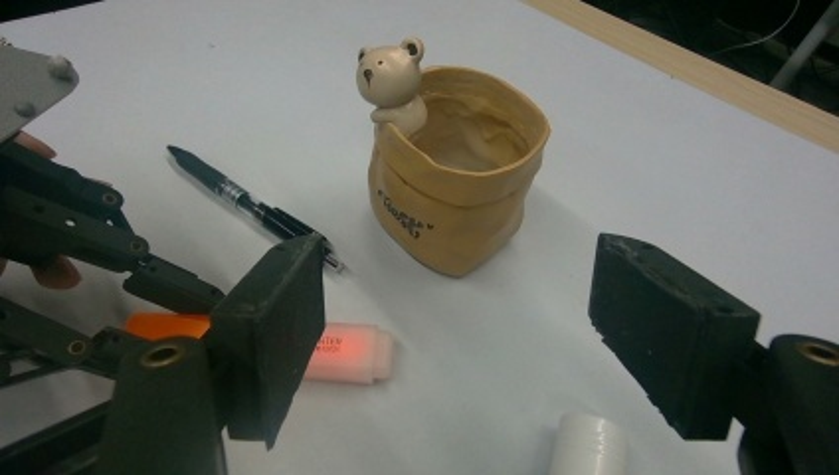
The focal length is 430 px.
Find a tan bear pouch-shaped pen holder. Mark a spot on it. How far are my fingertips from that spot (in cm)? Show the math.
Where the fingertips would meet: at (452, 269), depth ≈ 11.2 cm
Tan bear pouch-shaped pen holder: at (450, 177), depth ≈ 17.0 cm
Forward = object depth - fingertip depth = 17.0 - 11.2 = 5.8 cm
Right of the fingertips ≈ 0.4 cm
Down from the fingertips ≈ -3.2 cm
Straight-line distance = √(forward² + right² + down²) = √(5.8² + 0.4² + (-3.2)²) = 6.6 cm
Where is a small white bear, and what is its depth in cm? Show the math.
Position in the image: (388, 74)
Opposite edges: (388, 45), (393, 122)
Size in the image = √((393 - 388)² + (122 - 45)²) = 77 px
Physical size ≈ 3.0 cm
Distance = focal length · physical size / size in the image = 430 · 3.0 / 77 = 16.8 cm
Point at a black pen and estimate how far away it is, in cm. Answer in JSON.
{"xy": [278, 222], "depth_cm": 23.5}
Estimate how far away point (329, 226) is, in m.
0.245
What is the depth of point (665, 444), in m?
0.179
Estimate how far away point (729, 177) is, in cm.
28.1
